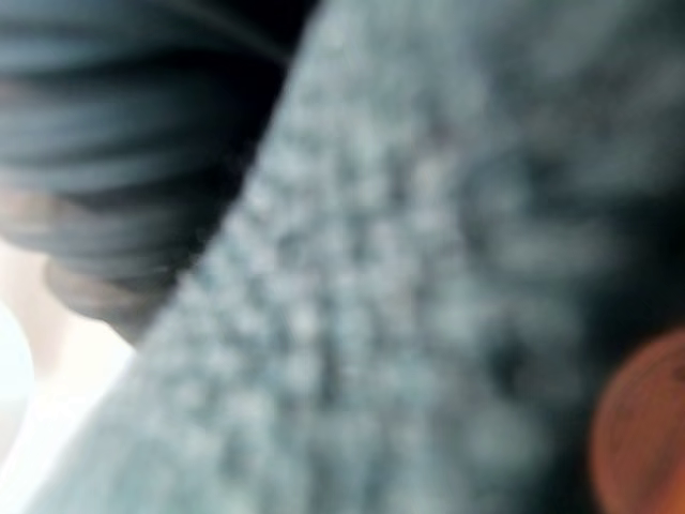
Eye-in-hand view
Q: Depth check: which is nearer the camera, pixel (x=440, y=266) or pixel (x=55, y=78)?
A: pixel (x=55, y=78)
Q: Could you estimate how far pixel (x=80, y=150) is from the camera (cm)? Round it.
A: 6
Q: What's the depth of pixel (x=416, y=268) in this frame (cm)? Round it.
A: 11
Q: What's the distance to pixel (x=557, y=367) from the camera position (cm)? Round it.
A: 8
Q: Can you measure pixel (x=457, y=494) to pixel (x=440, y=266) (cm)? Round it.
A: 6
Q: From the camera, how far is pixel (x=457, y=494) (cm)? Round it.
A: 8
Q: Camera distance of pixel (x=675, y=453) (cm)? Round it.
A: 7
